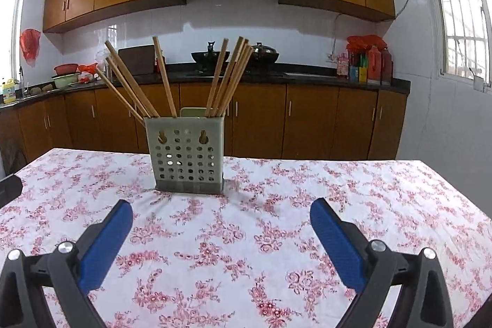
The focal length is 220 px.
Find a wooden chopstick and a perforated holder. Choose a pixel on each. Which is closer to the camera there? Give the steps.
Wooden chopstick: at (212, 91), depth ≈ 30.4 cm
Perforated holder: at (184, 145), depth ≈ 35.2 cm
Compare the depths: 30.4 < 35.2
Closer to the camera: wooden chopstick
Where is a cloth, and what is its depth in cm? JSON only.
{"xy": [231, 279], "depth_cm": 21.3}
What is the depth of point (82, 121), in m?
1.619
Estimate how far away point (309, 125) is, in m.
1.501
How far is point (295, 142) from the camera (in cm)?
155.5
